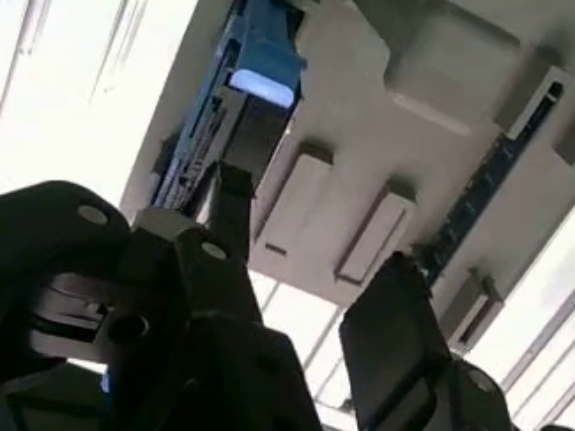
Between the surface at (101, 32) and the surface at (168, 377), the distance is 0.273 metres.
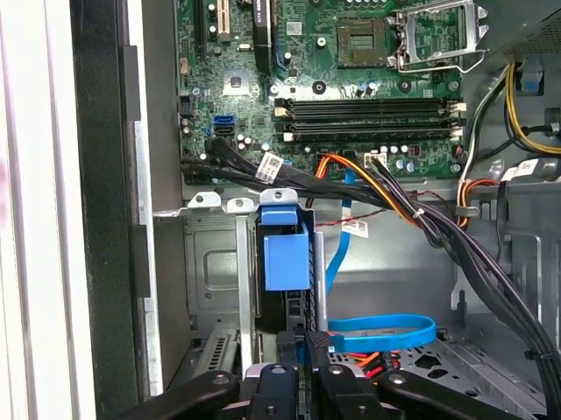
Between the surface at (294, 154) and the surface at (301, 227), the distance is 0.139 metres.
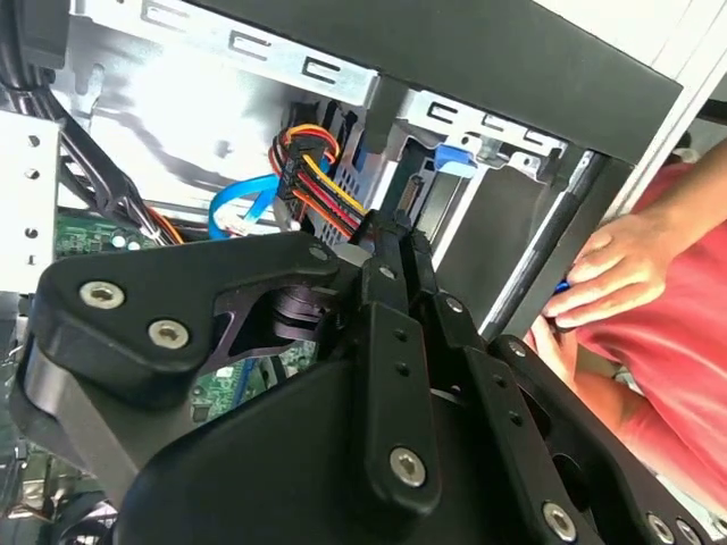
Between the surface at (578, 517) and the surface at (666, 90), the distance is 0.185 metres.
